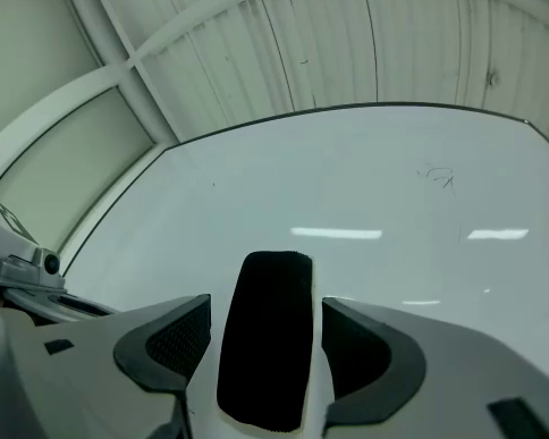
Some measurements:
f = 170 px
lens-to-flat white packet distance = Not found
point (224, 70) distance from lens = 44 in
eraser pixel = (267, 307)
